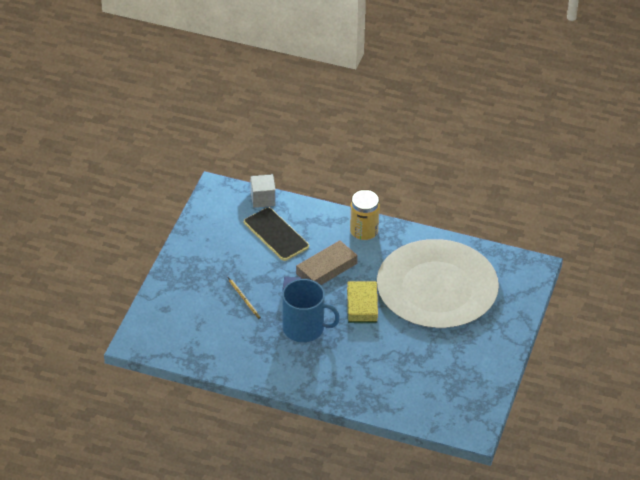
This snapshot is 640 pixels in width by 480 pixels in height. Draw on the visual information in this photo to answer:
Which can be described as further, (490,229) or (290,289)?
(490,229)

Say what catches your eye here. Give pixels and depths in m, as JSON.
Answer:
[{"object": "phone", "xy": [276, 234], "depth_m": 4.783}, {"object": "mug", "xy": [305, 311], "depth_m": 4.498}]

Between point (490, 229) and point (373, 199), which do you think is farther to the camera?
point (490, 229)

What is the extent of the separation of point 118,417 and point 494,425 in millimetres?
1208

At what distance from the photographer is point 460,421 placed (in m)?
4.419

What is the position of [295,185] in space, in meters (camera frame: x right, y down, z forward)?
(-0.067, -0.149, 5.847)

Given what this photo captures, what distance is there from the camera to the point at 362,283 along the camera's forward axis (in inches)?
183.09

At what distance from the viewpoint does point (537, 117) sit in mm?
6053

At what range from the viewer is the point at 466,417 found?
4426 mm

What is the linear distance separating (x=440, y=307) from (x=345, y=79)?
1.649 m

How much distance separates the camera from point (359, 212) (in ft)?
15.504

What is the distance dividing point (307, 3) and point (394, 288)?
1.616 meters

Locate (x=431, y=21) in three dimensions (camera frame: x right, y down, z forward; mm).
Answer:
(331, -649, 6347)

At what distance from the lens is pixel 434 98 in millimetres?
6105

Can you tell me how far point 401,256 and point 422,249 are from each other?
5.3cm

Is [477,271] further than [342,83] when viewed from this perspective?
No

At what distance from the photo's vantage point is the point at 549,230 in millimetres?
5736

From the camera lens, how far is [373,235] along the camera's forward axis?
4.778m
